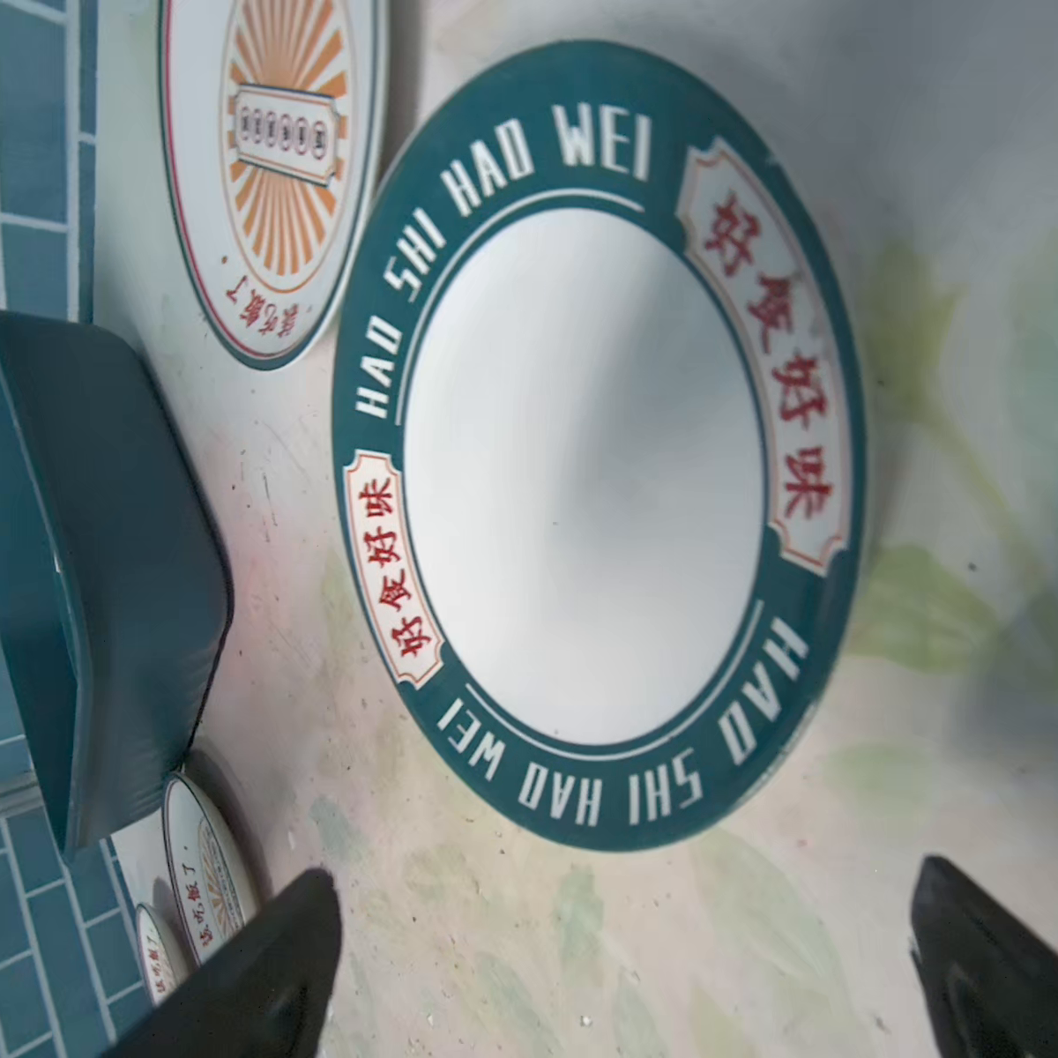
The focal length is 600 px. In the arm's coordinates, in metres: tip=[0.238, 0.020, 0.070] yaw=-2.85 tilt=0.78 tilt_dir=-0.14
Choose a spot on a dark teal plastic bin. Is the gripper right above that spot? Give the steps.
Dark teal plastic bin: at (111, 585)
Going straight down, the gripper lands at: (736, 788)
Gap right in the picture: about -0.315 m
Gap up in the picture: about 0.004 m
Picture right, in the arm's axes = (cos(yaw), sin(yaw)) = (cos(-2.85), sin(-2.85)) = (-0.958, -0.287)
Picture up, in the arm's axes = (-sin(yaw), cos(yaw)) = (0.287, -0.958)
Move = gap right * picture right + gap up * picture up = -0.315 * (-0.958, -0.287) + 0.004 * (0.287, -0.958) = (0.303, 0.087) m
Goal = tip + move = (0.238, 0.020) + (0.303, 0.087) = (0.541, 0.107) m
Length of the move = sqrt(0.303^2 + 0.087^2) = 0.315 m
Lined up (within 0.02 m)? 0.315 >= 0.02, so no
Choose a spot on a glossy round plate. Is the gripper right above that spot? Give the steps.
Glossy round plate: at (599, 435)
Going straight down, the gripper lands at: (736, 788)
Gap right in the picture: about -0.052 m
Gap up in the picture: about 0.068 m
Picture right, in the arm's axes = (cos(yaw), sin(yaw)) = (cos(-2.85), sin(-2.85)) = (-0.958, -0.287)
Picture up, in the arm's axes = (-sin(yaw), cos(yaw)) = (0.287, -0.958)
Move = gap right * picture right + gap up * picture up = -0.052 * (-0.958, -0.287) + 0.068 * (0.287, -0.958) = (0.069, -0.050) m
Goal = tip + move = (0.238, 0.020) + (0.069, -0.050) = (0.307, -0.030) m
Length of the move = sqrt(0.069^2 + (-0.050)^2) = 0.085 m
Lined up (within 0.02 m)? 0.085 >= 0.02, so no
